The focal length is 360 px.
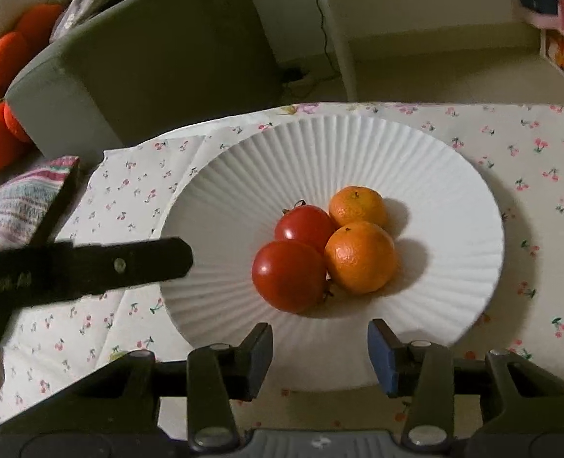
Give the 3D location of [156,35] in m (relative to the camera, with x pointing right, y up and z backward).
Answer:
(-0.220, 0.327, -0.528)

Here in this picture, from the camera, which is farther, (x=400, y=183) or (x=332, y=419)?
(x=400, y=183)

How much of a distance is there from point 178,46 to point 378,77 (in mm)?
694

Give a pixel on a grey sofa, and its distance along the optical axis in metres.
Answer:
(137, 57), 0.489 metres

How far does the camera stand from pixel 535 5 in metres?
0.756

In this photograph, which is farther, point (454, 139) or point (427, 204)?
point (454, 139)

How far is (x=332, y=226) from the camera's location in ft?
0.724

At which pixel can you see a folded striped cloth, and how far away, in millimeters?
[15,203], 406 millimeters

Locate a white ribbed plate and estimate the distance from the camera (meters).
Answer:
(445, 188), 0.218 meters

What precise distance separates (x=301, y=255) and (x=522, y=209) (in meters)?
0.157

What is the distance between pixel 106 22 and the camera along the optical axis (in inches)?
16.69

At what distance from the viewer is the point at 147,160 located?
42.7 centimetres

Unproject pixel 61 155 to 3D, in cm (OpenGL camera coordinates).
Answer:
(-35.8, 12.2, -50.0)

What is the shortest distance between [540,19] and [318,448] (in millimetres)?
1232

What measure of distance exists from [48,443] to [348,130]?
0.266 meters

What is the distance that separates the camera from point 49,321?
307 mm

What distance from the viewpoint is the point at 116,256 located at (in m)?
0.125

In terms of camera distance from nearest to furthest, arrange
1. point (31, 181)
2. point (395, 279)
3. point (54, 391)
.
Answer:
point (395, 279)
point (54, 391)
point (31, 181)

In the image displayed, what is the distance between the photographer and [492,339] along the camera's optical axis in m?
0.163

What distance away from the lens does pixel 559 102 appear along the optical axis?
2.415 ft
